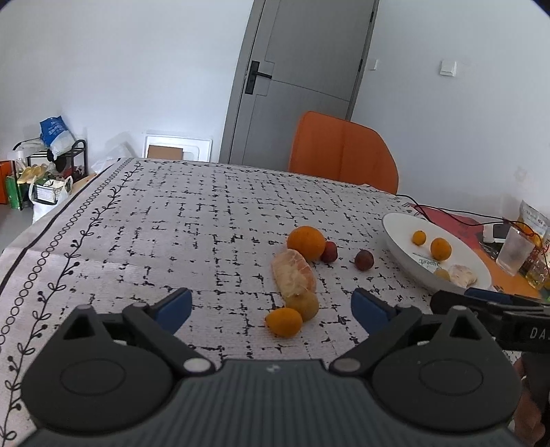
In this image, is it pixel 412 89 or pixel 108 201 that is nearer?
pixel 108 201

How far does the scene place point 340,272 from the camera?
0.287 metres

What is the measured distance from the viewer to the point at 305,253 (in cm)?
27.4

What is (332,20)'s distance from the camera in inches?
52.15

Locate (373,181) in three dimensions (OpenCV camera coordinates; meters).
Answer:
(0.384, -0.183, 0.913)

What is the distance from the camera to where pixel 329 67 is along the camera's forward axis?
151.9 cm

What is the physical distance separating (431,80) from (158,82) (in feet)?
5.340

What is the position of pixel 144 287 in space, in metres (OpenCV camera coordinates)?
(-0.112, 0.050, 0.198)

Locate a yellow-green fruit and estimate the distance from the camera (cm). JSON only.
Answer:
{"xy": [303, 305], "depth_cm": 20.2}

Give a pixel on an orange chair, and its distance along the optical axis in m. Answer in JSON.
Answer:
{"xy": [342, 153], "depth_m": 0.891}

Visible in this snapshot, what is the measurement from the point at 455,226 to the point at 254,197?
23.71 inches

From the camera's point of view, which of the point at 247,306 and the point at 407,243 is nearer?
the point at 247,306

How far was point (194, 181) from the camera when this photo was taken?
42.4cm

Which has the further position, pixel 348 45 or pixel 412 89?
pixel 348 45

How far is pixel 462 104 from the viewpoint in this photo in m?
0.814

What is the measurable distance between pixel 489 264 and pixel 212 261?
59.8 cm

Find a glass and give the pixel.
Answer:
(516,250)

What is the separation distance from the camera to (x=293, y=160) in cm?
74.7

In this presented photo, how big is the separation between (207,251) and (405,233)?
0.322 metres

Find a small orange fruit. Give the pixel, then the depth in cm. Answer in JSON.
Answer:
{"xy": [284, 321], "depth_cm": 18.6}

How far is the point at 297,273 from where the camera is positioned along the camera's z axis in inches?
9.46
